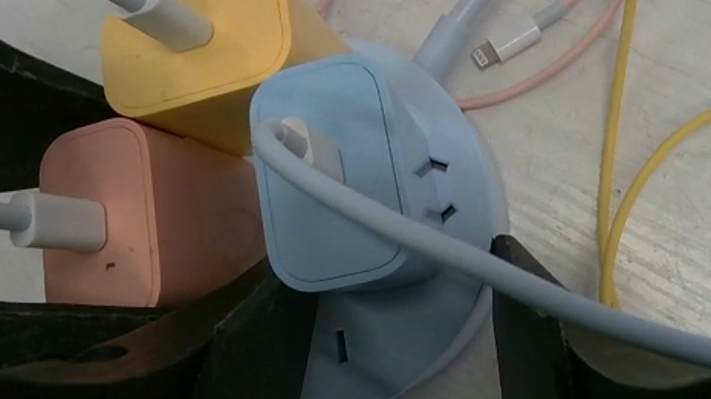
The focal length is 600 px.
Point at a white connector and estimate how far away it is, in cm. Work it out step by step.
Position in the image: (523, 35)
Endpoints: (474, 61), (538, 26)
Size in the image = √((538 - 474)² + (61 - 26)²) = 73 px
Physical size ≈ 2.2 cm
Distance from the camera = focal length · physical size / size in the image = 600 · 2.2 / 73 = 18.1 cm
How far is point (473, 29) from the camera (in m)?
0.183
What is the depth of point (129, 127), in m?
0.119
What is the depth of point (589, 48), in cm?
17.5
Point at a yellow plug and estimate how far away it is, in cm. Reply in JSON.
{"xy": [193, 94], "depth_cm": 11.8}
